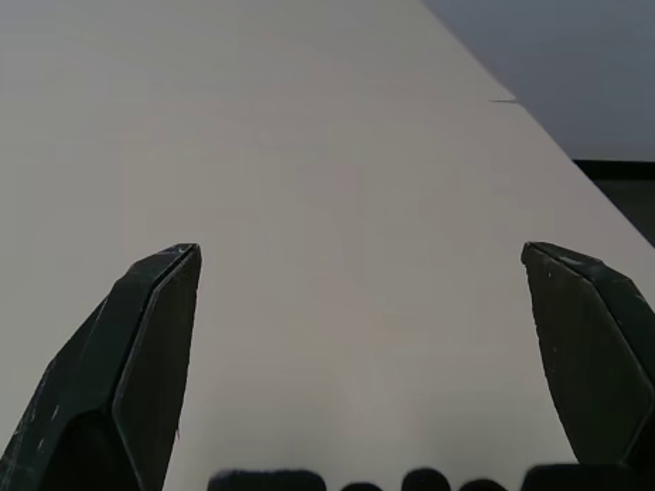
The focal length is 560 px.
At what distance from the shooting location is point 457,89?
0.461m

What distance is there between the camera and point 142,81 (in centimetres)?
39.3

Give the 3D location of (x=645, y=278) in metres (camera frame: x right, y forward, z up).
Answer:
(0.172, 0.302, -0.018)

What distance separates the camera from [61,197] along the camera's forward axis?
284mm

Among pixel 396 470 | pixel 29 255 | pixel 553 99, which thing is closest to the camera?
pixel 396 470

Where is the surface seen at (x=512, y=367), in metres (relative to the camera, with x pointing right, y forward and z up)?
(0.079, 0.240, -0.052)

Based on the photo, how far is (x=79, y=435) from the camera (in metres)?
0.078

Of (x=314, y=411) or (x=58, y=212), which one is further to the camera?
(x=58, y=212)

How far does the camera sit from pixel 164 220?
28.2 cm

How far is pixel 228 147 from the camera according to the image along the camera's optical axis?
342mm

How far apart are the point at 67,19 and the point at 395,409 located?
432mm

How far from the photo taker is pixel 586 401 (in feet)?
0.317

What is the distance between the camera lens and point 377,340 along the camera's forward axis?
24.1 centimetres

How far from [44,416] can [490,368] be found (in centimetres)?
19.5

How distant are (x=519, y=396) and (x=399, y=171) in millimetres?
165

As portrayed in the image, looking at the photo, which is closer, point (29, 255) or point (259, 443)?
point (259, 443)

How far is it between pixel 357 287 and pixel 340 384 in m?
0.056

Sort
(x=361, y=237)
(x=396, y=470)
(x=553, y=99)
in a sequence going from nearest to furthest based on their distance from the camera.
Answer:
(x=396, y=470) < (x=361, y=237) < (x=553, y=99)

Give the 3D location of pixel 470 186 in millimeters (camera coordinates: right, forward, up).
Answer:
(89, 348, 37)

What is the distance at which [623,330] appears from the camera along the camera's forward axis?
0.288 feet

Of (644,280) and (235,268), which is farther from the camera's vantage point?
(644,280)

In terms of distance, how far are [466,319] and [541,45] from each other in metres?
1.181

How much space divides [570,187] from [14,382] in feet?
1.081
